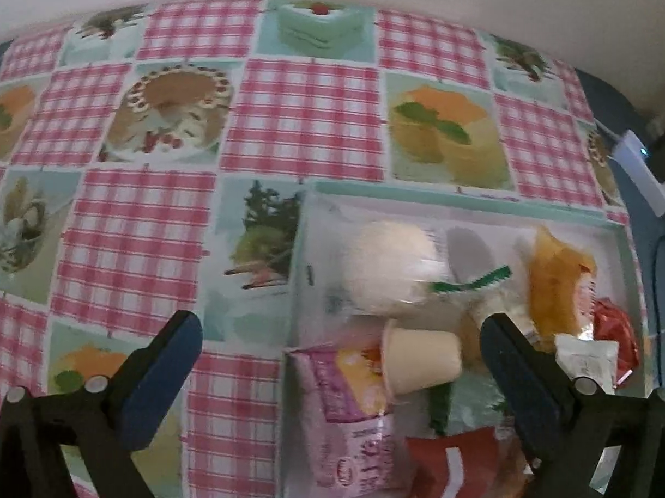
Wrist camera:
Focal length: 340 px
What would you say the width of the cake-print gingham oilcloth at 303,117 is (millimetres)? Roughly 123 mm
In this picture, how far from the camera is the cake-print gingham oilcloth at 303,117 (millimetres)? Roughly 267 mm
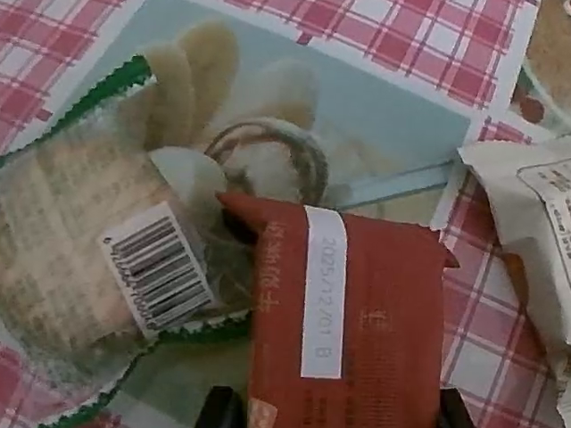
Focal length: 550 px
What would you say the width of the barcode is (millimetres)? Roughly 18 mm
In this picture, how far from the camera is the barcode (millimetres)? Roughly 117 mm
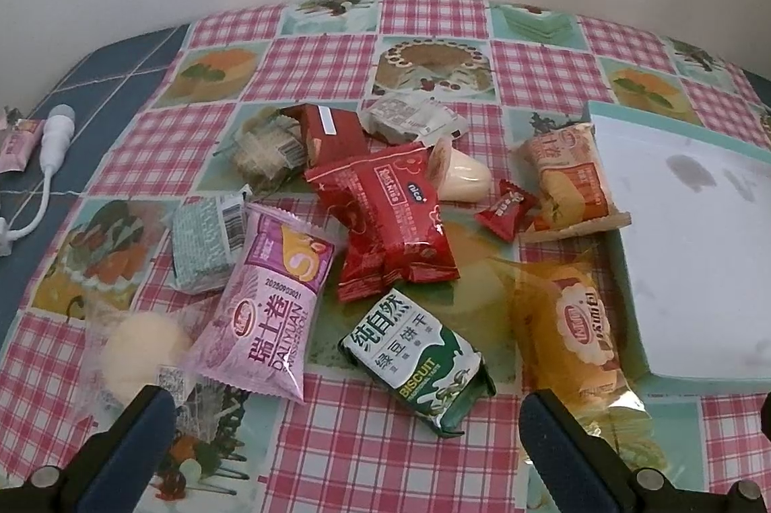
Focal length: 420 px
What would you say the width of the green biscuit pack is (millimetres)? Roughly 41 mm
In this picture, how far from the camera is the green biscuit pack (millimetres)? Roughly 190 mm
